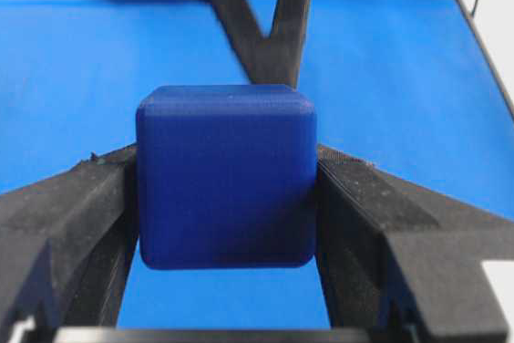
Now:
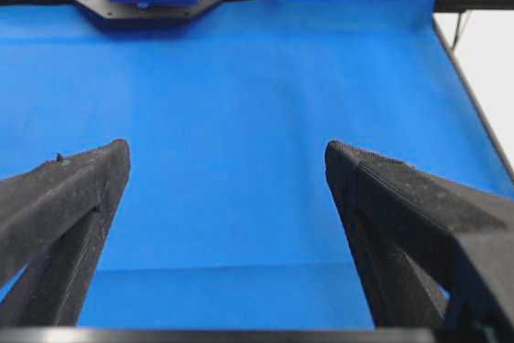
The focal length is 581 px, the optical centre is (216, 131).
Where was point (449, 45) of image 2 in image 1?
[469, 12]
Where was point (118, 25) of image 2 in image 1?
out of view
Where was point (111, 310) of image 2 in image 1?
hidden
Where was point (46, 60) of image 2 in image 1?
[45, 24]
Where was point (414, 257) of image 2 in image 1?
on the gripper
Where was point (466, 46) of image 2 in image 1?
[487, 15]
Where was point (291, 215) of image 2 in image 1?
hidden
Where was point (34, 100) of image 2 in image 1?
[31, 67]
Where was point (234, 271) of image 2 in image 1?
hidden
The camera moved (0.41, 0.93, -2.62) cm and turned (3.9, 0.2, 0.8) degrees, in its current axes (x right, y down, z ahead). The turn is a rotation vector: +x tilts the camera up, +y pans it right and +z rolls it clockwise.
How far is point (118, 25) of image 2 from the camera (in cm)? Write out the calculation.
Match in image 1: out of view, so can't triangulate
Estimated depth ≈ 60.2 cm
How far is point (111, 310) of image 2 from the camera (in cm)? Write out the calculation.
Match in image 1: hidden, so can't triangulate
Estimated depth ≈ 39.8 cm
